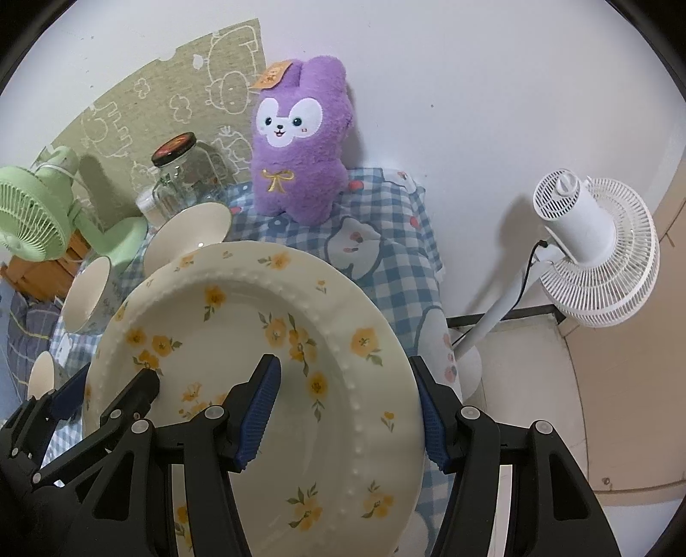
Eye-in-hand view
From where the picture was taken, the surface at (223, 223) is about 11.0 inches away.
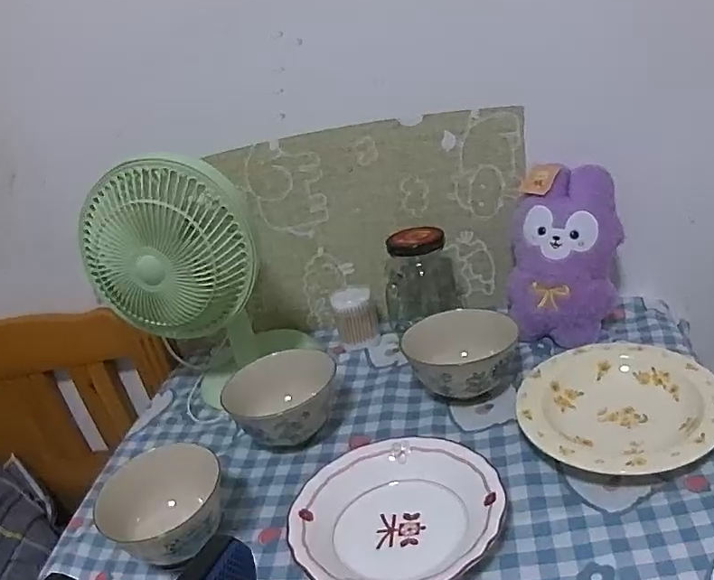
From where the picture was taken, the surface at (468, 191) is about 27.8 inches away.
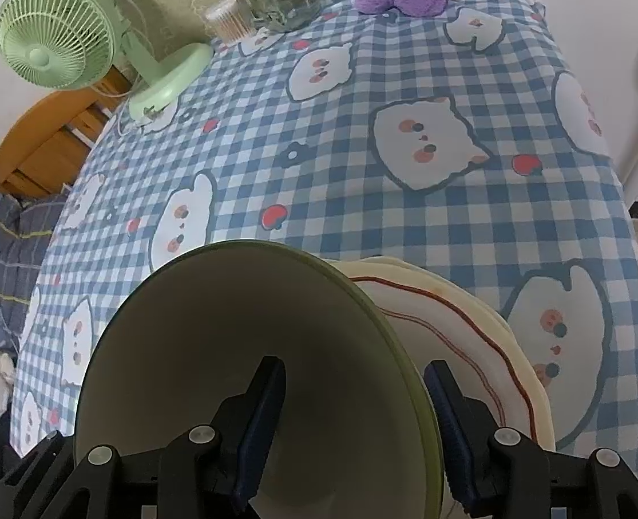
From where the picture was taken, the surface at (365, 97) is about 11.7 inches away.
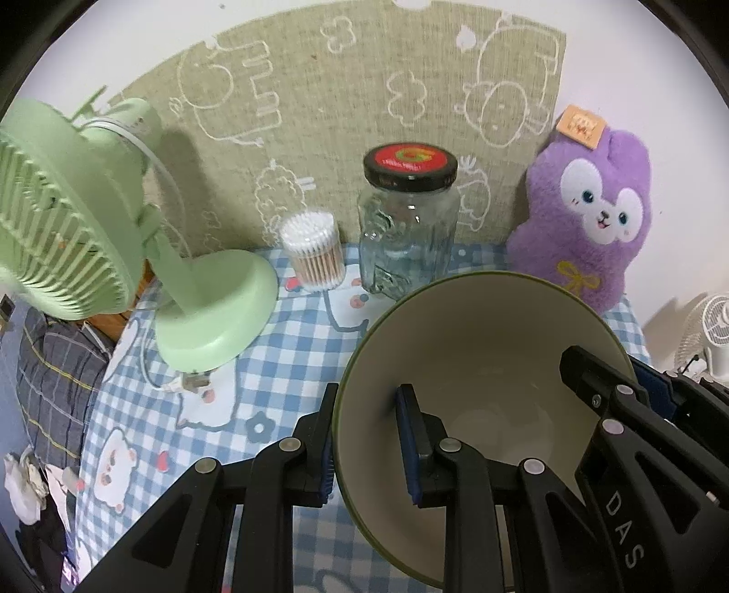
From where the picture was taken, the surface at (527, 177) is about 8.4 inches away.
